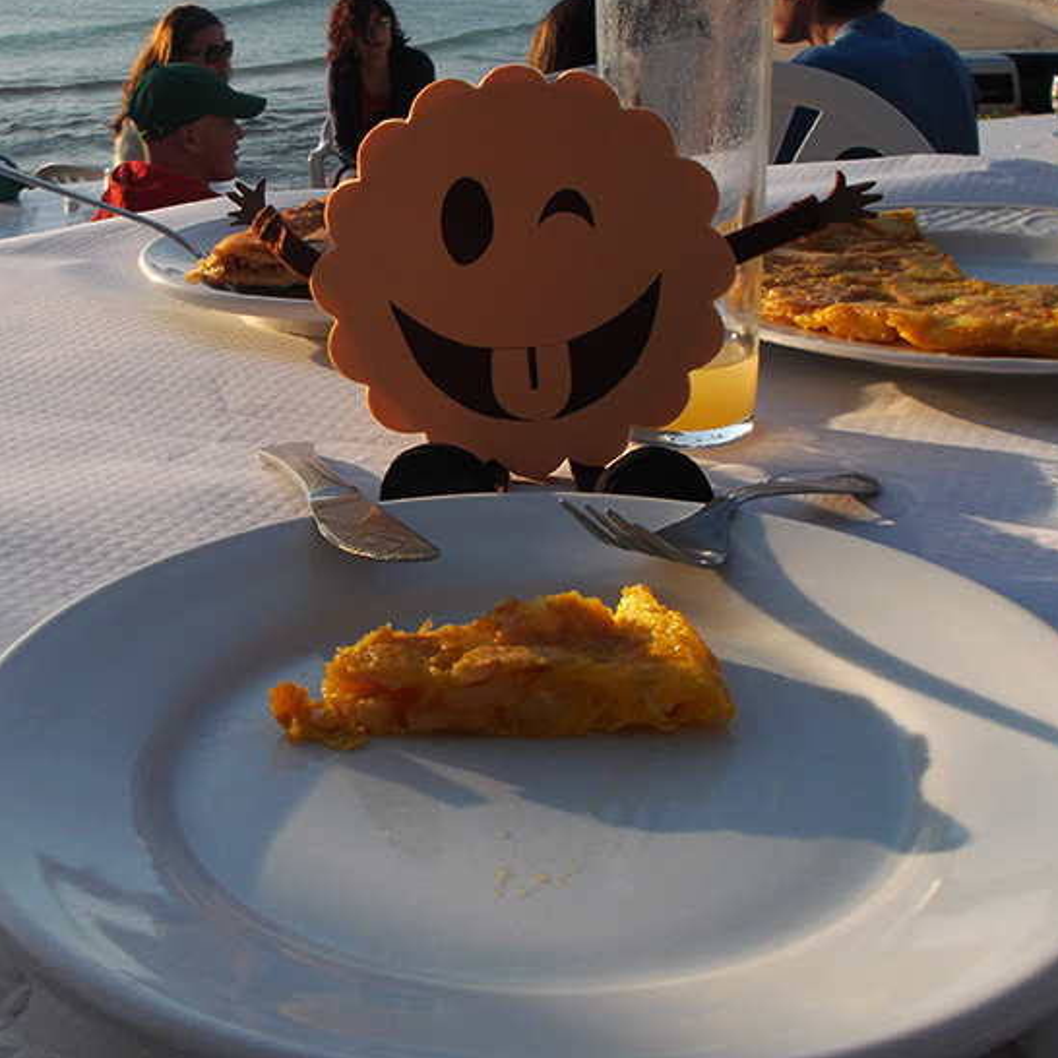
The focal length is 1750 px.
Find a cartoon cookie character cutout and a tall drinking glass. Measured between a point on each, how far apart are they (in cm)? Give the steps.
Cartoon cookie character cutout: pixel (528, 280), depth: about 51.0 cm
Tall drinking glass: pixel (712, 123), depth: about 53.1 cm
Gap across the image: about 7.5 cm
Depth gap = 53.1 - 51.0 = 2.1 cm
Total distance = sqrt(gap across the image^2 + depth gap^2) = sqrt(7.5^2 + 2.1^2) = 7.8 cm
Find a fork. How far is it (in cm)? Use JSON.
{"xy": [710, 518], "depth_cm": 44.0}
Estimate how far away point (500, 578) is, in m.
0.443
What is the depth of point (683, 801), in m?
0.370
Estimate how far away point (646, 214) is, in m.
0.508
